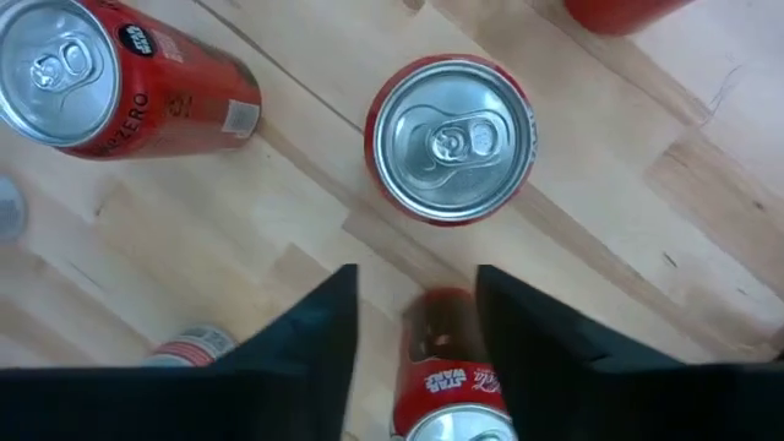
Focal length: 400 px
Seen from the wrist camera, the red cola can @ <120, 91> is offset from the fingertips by 10.9cm to the left.
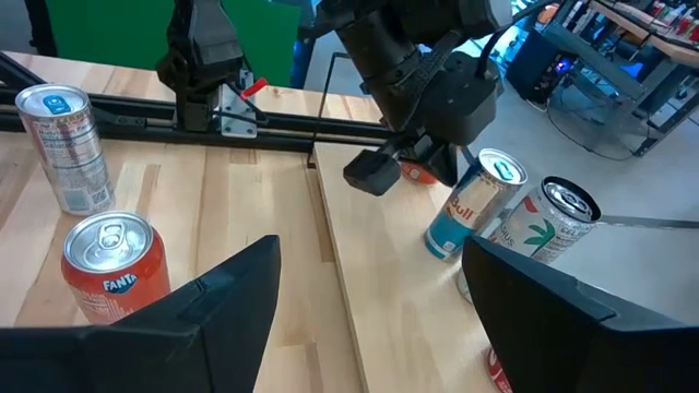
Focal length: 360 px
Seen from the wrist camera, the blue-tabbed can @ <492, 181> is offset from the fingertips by 13.3cm to the right.
